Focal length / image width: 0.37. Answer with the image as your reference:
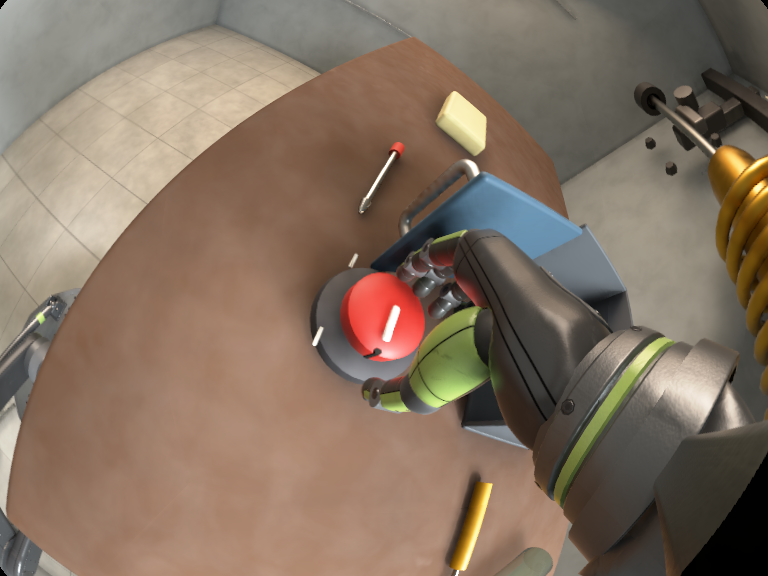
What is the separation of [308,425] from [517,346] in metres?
0.167

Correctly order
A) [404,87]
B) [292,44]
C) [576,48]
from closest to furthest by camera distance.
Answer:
[404,87]
[576,48]
[292,44]

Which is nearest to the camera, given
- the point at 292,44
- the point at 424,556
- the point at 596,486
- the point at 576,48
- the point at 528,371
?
the point at 596,486

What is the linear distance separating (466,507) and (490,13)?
209.2 centimetres

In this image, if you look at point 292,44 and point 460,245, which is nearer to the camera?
point 460,245

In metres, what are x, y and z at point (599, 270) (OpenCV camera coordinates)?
(0.257, -0.021, 0.274)

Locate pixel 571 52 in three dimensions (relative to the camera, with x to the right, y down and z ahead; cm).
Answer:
(113.8, -142.9, 104.3)

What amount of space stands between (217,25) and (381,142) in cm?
260.1

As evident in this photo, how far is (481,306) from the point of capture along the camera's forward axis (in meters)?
0.103

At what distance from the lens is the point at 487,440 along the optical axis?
0.267m

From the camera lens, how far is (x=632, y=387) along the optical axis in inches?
1.71

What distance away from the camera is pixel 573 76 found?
116.4 centimetres

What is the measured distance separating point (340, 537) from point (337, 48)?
7.604ft

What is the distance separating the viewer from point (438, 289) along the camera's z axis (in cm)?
30.2

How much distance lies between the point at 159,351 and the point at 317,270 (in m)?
0.142

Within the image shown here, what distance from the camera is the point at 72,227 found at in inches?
24.32

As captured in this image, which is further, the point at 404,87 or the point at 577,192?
the point at 577,192

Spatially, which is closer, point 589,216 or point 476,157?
point 476,157

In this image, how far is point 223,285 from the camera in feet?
0.621

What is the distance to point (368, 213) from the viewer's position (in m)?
0.288

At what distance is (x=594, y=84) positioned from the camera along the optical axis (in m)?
1.134

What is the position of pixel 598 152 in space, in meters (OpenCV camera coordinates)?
(1.543, -0.975, 1.488)

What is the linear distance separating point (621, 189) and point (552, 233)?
176.8 centimetres
